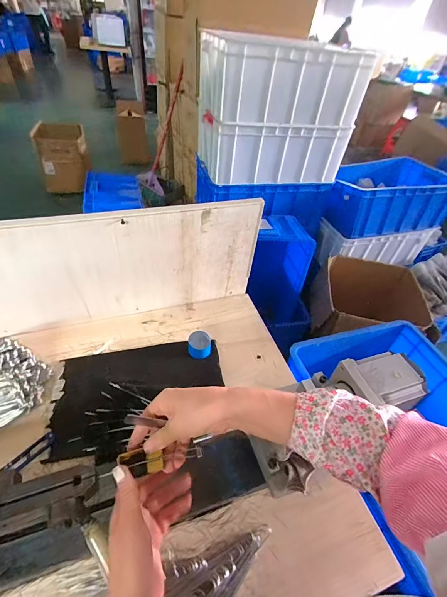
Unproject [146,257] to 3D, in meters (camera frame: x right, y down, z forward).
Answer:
(-0.161, -0.085, 0.627)

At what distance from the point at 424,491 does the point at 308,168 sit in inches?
52.53

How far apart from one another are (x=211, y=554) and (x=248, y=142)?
1226 millimetres

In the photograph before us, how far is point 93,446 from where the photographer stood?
48.6 cm

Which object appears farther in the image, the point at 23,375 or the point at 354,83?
the point at 354,83

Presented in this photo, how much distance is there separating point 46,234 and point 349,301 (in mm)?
1371

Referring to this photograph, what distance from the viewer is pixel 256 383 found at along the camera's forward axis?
63.6cm

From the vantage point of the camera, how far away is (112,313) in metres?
0.703

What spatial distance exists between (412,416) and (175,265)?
50.6 centimetres

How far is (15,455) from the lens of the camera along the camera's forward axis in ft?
1.618

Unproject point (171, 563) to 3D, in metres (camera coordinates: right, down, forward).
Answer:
(-0.070, 0.358, 0.407)

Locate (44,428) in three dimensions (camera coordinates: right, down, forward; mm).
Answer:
(-309, 225, 519)

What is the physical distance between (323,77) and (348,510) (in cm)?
129.8

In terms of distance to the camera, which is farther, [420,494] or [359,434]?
[359,434]

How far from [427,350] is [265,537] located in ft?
2.173

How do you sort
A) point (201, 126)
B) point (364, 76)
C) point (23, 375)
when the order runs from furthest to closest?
point (201, 126)
point (364, 76)
point (23, 375)

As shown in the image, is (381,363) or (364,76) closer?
(381,363)

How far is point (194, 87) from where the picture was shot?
1.349 meters

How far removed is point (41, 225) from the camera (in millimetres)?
499

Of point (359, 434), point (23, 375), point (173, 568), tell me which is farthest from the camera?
point (23, 375)

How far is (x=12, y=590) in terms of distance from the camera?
1.270 feet

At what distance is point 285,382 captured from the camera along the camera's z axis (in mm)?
642

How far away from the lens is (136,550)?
0.285m
